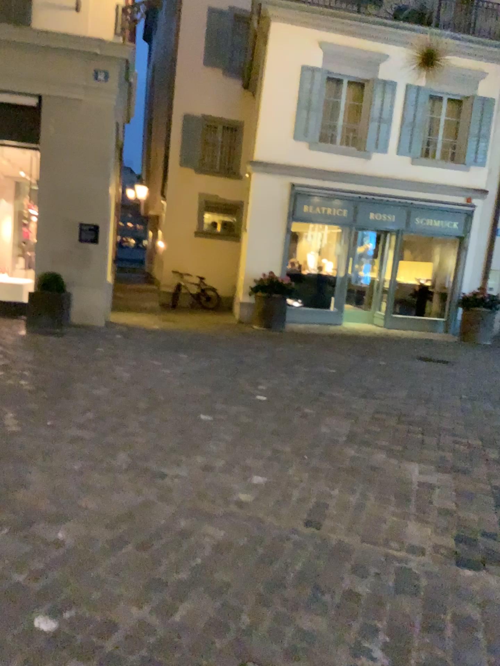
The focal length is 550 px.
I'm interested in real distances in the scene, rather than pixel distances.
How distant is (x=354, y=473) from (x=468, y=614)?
1.33 m

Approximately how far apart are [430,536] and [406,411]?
2.28 meters

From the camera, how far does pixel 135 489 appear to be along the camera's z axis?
9.55ft

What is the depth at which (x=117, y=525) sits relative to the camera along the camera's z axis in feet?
8.20

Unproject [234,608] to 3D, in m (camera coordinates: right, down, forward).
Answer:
(-0.05, 1.03, 2.01)

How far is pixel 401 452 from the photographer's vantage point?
3871 mm

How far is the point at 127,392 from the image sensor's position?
15.4ft

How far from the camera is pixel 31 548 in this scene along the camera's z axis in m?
2.24

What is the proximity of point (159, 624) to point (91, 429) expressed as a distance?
2062mm

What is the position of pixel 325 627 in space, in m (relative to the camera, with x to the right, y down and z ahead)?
(0.27, 1.07, 1.96)

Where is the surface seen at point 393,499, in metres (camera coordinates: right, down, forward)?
(0.81, 0.98, 3.10)

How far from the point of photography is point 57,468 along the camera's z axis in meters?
3.07

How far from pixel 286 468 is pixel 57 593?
1.71 meters

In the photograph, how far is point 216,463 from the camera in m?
3.39

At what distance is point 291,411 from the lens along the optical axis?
459 cm

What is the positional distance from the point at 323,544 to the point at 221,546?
48 centimetres

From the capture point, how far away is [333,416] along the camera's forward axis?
458 cm
